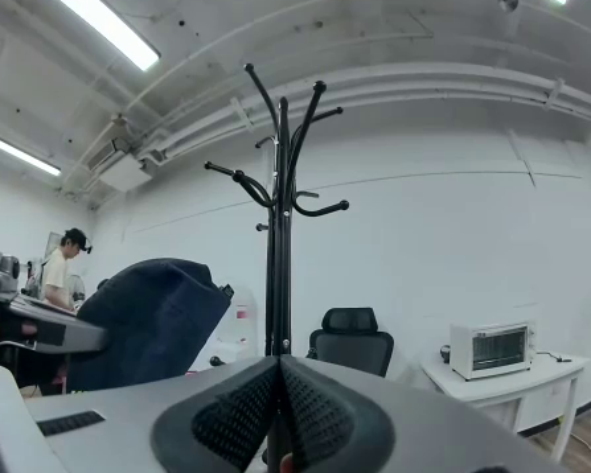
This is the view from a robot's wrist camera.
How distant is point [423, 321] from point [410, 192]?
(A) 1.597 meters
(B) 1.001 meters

(B) 1.001 meters

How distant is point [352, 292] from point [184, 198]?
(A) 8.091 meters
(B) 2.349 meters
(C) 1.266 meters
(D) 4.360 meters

(B) 2.349 meters

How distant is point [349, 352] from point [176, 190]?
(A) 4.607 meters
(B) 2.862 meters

(B) 2.862 meters

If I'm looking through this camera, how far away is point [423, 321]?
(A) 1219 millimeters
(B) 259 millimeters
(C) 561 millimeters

(A) 1219 millimeters

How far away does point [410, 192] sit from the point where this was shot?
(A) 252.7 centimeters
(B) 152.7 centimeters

(B) 152.7 centimeters

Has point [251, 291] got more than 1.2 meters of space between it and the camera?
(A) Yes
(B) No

(A) Yes

